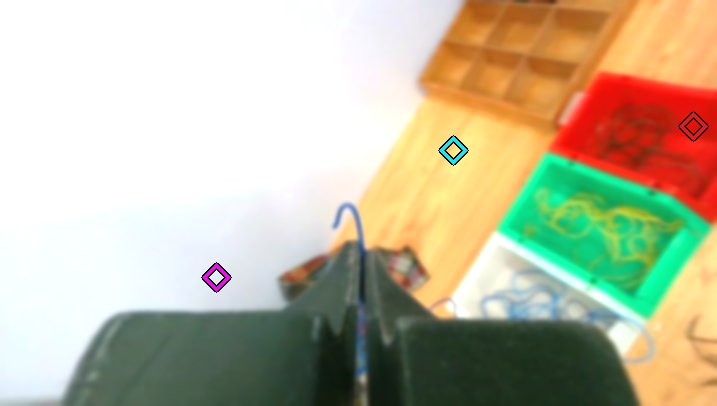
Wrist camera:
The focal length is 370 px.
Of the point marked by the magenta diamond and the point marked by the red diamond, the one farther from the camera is the point marked by the magenta diamond.
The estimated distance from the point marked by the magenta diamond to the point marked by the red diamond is 70 cm.
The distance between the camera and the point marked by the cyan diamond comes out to 64 cm.
